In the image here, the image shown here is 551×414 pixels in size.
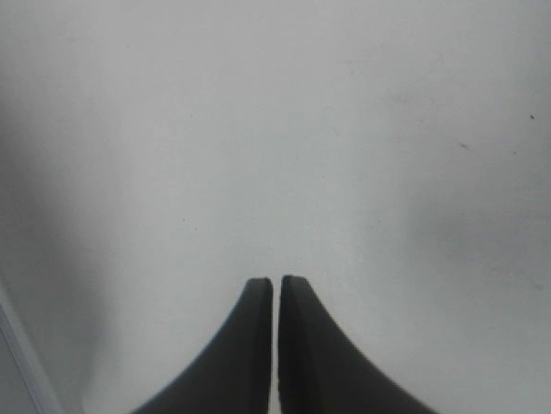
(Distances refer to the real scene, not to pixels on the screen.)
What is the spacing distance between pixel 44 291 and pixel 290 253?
0.168m

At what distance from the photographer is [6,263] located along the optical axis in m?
0.308

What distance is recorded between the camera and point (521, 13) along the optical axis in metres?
0.190

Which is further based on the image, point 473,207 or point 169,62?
point 169,62

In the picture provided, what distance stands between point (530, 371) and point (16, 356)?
28.6 centimetres

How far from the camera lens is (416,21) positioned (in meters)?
0.205

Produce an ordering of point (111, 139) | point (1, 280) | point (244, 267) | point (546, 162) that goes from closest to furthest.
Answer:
point (546, 162)
point (244, 267)
point (111, 139)
point (1, 280)

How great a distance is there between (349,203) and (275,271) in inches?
2.05

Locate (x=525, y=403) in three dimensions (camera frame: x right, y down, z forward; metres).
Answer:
(0.104, 0.082, 0.199)

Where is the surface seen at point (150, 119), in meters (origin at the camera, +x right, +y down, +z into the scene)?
(-0.070, -0.049, 0.260)

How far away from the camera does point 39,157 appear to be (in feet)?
0.962

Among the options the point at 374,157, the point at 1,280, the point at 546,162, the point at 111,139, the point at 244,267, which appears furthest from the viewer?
the point at 1,280

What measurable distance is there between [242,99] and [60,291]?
0.548 ft

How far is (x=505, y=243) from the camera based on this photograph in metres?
0.198

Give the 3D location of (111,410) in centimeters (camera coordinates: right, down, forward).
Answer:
(-9.7, 12.0, 28.3)

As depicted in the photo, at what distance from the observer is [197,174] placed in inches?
9.89

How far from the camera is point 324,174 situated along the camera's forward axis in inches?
8.85

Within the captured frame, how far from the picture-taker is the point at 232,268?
247 mm

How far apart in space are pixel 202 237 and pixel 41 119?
0.437 ft

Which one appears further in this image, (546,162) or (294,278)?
(294,278)

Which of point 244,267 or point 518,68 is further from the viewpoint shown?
point 244,267

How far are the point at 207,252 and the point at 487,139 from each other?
0.481ft

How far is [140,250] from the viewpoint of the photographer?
0.880 ft
